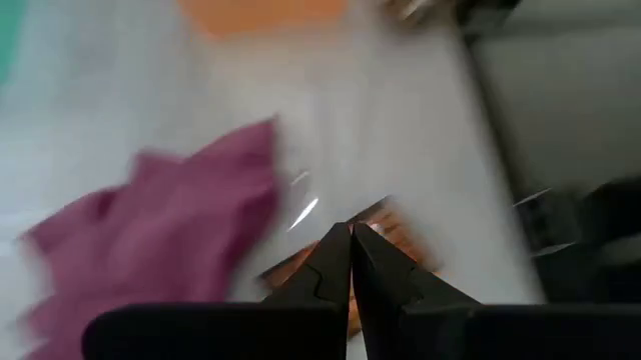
<question>Depth estimate for the point at (60, 268), please. Tell me briefly.</question>
<answer>The depth is 0.240 m.</answer>
<question>Depth estimate for the point at (161, 199), please. Tell me briefly.</question>
<answer>The depth is 0.256 m.</answer>
<question>Depth estimate for the point at (329, 140), please. Tell me briefly.</question>
<answer>The depth is 0.306 m.</answer>
